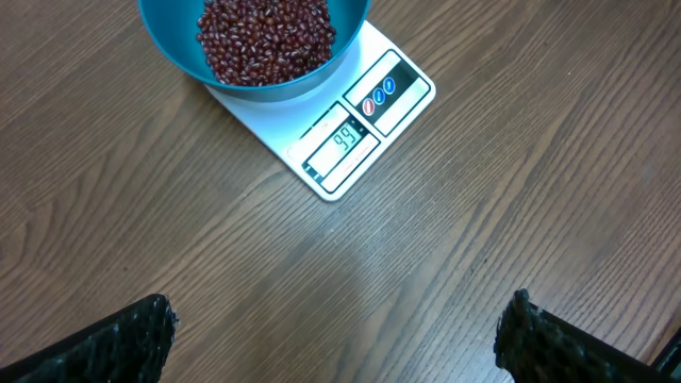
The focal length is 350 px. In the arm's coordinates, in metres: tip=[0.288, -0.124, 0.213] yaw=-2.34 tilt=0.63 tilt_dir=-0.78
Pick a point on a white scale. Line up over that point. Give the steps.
White scale: at (330, 129)
Where the gripper would land: (338, 273)
Gap right in the picture ≈ -0.009 m
Gap up in the picture ≈ 0.128 m
Picture right, in the arm's axes = (cos(yaw), sin(yaw)) = (cos(-2.34), sin(-2.34)) = (-0.696, -0.718)
Picture up, in the arm's axes = (-sin(yaw), cos(yaw)) = (0.718, -0.696)
Move = gap right × picture right + gap up × picture up = -0.009 × (-0.696, -0.718) + 0.128 × (0.718, -0.696) = (0.098, -0.083) m
Goal = tip + move = (0.288, -0.124) + (0.098, -0.083) = (0.386, -0.207) m
Distance to move = √(0.098² + (-0.083)²) = 0.128 m
Lined up before the move (within 0.02 m)? 0.128 ≥ 0.02, so no
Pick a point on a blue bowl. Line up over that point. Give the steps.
Blue bowl: at (171, 16)
Where the gripper would land: (338, 273)
Gap right in the picture ≈ -0.133 m
Gap up in the picture ≈ 0.199 m
Picture right, in the arm's axes = (cos(yaw), sin(yaw)) = (cos(-2.34), sin(-2.34)) = (-0.696, -0.718)
Picture up, in the arm's axes = (-sin(yaw), cos(yaw)) = (0.718, -0.696)
Move = gap right × picture right + gap up × picture up = -0.133 × (-0.696, -0.718) + 0.199 × (0.718, -0.696) = (0.235, -0.043) m
Goal = tip + move = (0.288, -0.124) + (0.235, -0.043) = (0.523, -0.167) m
Distance to move = √(0.235² + (-0.043)²) = 0.239 m
Lined up before the move (within 0.02 m)? 0.239 ≥ 0.02, so no
